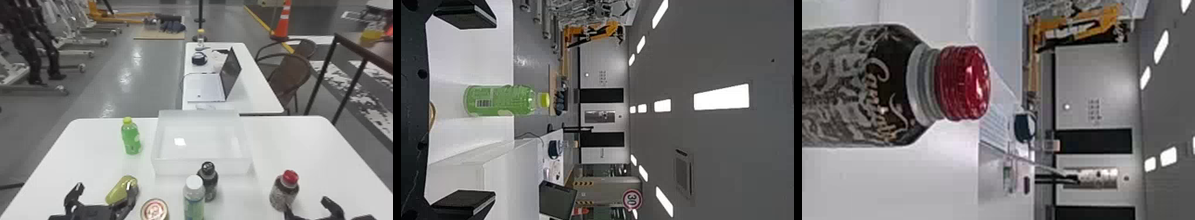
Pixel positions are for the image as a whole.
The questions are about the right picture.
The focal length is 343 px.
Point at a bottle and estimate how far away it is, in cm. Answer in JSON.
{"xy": [832, 87], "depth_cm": 15.4}
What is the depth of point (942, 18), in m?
0.30
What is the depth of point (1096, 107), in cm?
774.3
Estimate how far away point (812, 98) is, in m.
0.16
